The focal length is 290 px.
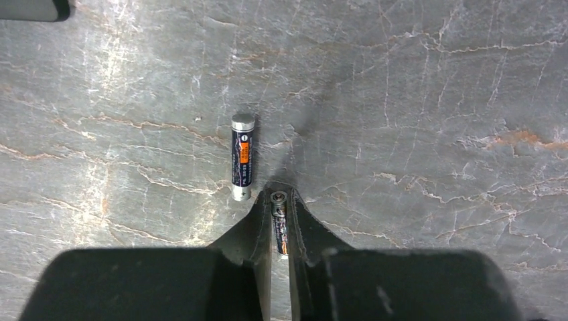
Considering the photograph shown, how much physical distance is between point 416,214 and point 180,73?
0.474 ft

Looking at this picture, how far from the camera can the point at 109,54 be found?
0.113 metres

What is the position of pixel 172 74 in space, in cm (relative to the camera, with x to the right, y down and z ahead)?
(-4.5, -3.5, 11.8)

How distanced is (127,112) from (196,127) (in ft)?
0.097

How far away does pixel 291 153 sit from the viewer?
14.0 cm

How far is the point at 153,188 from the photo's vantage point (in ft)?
0.480

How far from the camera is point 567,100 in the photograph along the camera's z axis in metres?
0.133

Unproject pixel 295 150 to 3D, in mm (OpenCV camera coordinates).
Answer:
(6, -5, 140)

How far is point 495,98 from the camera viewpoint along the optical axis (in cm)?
13.1

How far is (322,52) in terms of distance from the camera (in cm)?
11.7

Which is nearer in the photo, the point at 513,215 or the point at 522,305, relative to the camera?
the point at 513,215

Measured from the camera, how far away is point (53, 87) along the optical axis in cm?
11.8

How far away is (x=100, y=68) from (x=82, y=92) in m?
0.014

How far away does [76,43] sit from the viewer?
0.110 m

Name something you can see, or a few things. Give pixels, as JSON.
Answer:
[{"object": "battery", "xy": [279, 228]}]

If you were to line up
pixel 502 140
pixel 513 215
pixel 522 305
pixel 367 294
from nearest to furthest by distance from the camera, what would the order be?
pixel 367 294, pixel 502 140, pixel 513 215, pixel 522 305

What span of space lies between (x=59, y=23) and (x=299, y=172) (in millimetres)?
115

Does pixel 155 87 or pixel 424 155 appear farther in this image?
pixel 424 155
